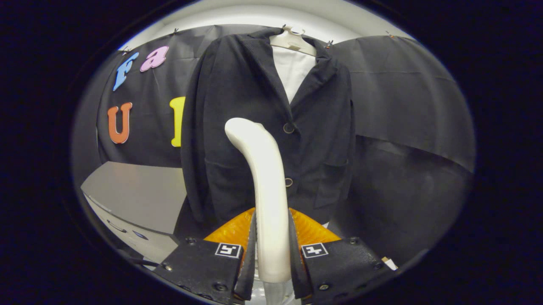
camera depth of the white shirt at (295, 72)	0.239 meters.
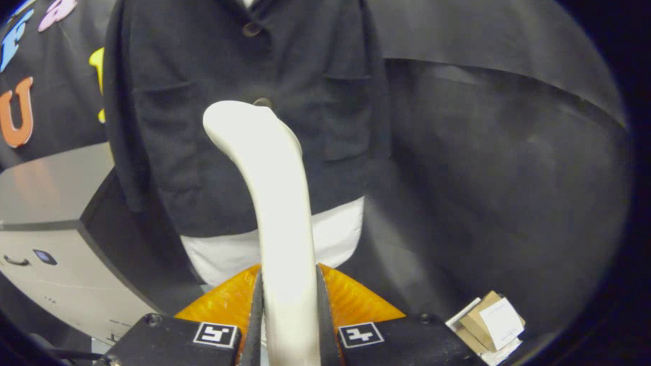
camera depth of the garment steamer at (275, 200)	0.123 meters.
